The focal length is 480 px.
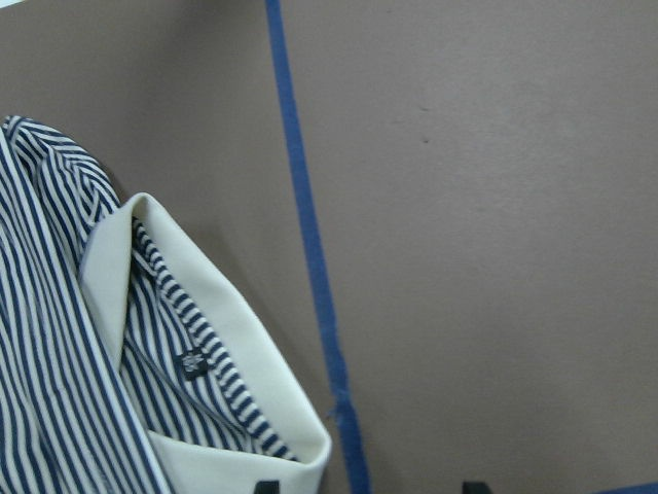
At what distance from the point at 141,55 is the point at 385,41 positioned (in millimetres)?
170

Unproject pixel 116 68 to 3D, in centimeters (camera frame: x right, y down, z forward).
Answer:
(-14.9, -12.3, 33.1)

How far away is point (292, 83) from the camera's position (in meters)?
0.30

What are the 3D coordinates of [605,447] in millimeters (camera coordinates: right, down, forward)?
(117, 86, 202)

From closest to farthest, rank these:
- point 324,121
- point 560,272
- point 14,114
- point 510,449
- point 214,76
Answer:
point 510,449 → point 560,272 → point 324,121 → point 214,76 → point 14,114

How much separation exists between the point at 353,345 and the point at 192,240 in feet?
0.36

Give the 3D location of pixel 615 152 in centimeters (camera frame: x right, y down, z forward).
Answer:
(14.8, -4.8, 24.7)

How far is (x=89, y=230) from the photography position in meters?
0.28

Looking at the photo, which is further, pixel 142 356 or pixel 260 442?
pixel 142 356

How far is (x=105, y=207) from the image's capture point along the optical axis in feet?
0.91

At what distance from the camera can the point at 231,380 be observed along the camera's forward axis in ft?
0.76

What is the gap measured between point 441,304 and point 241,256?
0.11 metres

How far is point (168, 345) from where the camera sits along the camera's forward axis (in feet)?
0.81

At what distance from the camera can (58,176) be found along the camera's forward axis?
298mm

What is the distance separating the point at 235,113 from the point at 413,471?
225 mm

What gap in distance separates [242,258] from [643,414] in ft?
0.67

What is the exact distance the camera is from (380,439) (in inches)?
8.61

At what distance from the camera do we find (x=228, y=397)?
0.747 ft

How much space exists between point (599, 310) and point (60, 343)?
0.27 m

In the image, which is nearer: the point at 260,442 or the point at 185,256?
the point at 260,442

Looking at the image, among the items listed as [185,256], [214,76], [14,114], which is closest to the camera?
[185,256]

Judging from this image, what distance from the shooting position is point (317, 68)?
29.9cm
